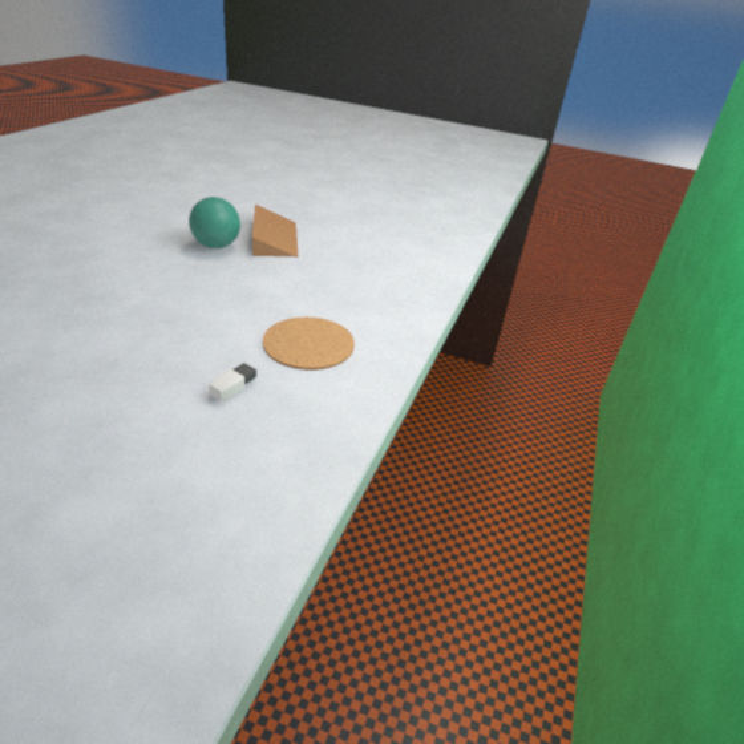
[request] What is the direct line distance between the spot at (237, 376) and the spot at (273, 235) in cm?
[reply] Approx. 32.3 cm
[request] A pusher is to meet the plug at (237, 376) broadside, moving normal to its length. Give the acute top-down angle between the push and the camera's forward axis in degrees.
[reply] Approx. 55 deg
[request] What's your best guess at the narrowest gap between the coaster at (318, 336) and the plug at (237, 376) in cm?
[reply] Approx. 3.5 cm
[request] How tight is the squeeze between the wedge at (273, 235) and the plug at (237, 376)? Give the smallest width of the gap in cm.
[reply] Approx. 26.2 cm
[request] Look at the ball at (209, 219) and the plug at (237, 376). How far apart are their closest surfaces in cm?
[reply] Approx. 26.1 cm
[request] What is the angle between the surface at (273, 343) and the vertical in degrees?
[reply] Approx. 89 deg
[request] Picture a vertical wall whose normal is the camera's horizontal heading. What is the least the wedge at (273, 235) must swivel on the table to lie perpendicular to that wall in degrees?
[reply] Approx. 12 deg
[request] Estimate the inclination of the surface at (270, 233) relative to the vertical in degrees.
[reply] Approx. 66 deg
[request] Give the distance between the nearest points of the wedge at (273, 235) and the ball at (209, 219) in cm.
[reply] Approx. 1.6 cm
